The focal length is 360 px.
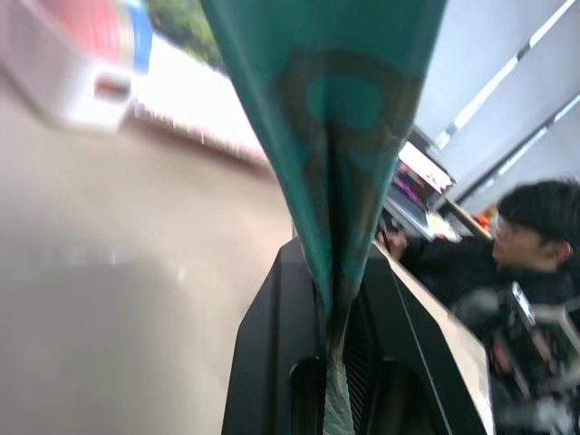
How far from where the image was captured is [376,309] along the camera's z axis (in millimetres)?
63

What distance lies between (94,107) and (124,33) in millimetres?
70

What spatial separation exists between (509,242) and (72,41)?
3.416 feet

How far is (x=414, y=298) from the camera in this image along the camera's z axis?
0.067 m

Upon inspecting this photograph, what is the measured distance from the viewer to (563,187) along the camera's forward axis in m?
0.899

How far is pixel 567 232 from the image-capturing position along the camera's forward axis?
88.0cm

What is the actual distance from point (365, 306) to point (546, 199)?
1.055 meters

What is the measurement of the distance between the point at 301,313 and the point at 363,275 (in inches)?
0.63

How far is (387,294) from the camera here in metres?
0.066

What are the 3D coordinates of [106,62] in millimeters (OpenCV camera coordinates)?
(-148, -126, 284)

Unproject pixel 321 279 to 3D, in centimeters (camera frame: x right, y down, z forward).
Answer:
(0.6, 1.1, 6.5)

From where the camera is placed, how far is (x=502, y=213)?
953 millimetres

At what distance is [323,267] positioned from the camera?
6.4 centimetres

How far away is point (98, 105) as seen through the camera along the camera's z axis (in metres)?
0.313

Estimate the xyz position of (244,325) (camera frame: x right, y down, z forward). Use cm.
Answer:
(-0.8, 1.9, 6.3)

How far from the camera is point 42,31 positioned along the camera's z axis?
0.891 feet
